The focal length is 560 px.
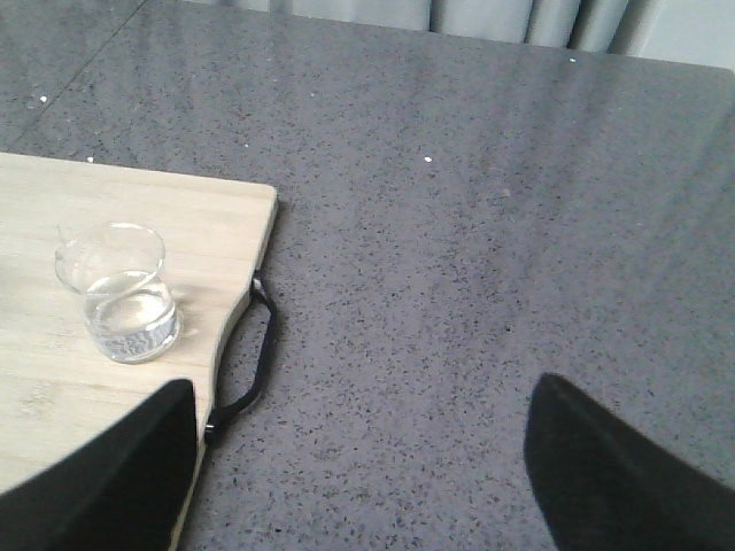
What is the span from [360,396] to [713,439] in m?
0.20

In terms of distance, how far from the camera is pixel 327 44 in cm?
60.9

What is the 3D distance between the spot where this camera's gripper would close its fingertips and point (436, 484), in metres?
0.19

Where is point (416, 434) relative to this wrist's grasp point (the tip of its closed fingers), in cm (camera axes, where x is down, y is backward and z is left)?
(6.0, -18.7, -2.3)

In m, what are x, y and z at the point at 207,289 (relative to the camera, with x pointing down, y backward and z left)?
(0.016, -0.336, 0.098)

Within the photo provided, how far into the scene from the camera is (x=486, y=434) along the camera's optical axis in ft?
1.01

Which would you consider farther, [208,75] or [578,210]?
[208,75]

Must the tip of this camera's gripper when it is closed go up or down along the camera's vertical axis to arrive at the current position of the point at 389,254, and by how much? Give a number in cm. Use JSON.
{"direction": "up", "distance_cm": 3.8}

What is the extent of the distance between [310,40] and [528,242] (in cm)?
34.6

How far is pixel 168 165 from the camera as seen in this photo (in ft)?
1.45

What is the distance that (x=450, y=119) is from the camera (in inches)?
20.85

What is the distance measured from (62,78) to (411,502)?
0.47m

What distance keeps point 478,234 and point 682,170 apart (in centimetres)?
22.4

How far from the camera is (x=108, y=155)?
444mm

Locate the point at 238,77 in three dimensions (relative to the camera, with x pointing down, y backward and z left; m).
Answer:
(-0.179, -0.543, 0.128)

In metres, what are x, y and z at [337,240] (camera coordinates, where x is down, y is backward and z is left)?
(-0.016, -0.401, 0.025)

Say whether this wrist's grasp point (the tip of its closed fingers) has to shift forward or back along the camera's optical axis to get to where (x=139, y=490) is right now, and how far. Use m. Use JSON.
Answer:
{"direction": "back", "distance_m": 0.031}

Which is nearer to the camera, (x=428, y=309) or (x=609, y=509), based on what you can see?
(x=609, y=509)

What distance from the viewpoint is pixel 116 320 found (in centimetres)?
28.5

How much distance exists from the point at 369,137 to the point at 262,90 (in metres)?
0.12

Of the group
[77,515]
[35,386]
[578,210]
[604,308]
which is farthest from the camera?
[578,210]

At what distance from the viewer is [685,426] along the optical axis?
32.4 centimetres

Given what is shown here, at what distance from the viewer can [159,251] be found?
0.28 metres

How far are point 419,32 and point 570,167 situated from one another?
0.868 ft

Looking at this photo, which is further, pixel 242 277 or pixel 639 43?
pixel 639 43

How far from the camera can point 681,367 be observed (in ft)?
1.16

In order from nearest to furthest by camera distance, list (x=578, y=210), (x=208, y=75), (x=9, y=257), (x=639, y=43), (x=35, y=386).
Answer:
1. (x=35, y=386)
2. (x=9, y=257)
3. (x=578, y=210)
4. (x=208, y=75)
5. (x=639, y=43)
